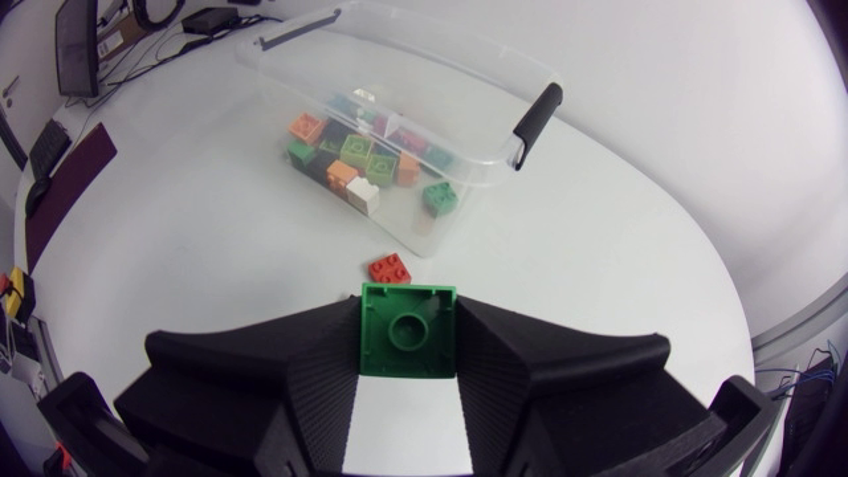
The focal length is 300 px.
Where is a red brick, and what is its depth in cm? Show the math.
Location: (388, 269)
Opposite edges: (366, 268), (406, 268)
Apparent size = 406 − 366 = 40 px
Actual size ≈ 3.9 cm
Distance from the camera = focal length × actual size / apparent size = 300 × 3.9 / 40 = 29.2 cm
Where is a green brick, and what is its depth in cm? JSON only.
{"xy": [407, 330], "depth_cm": 9.2}
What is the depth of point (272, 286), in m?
0.283
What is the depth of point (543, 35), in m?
0.417
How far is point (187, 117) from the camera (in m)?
0.417
